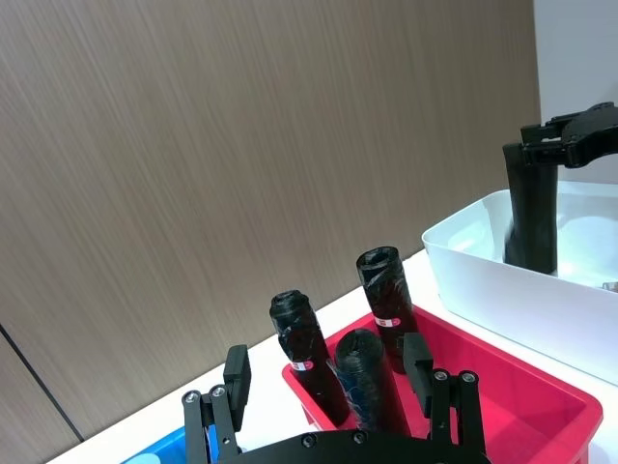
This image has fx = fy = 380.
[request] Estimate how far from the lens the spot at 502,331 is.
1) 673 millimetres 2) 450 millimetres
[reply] 2
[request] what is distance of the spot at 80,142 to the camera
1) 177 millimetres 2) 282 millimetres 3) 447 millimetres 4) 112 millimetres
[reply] 3
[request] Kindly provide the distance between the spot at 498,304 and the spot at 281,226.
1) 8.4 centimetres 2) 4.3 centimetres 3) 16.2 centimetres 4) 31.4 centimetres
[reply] 4
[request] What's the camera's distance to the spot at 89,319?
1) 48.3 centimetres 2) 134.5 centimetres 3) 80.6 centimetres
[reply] 1
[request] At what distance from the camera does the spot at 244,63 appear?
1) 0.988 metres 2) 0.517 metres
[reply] 2
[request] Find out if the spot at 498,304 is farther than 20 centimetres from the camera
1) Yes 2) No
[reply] 1
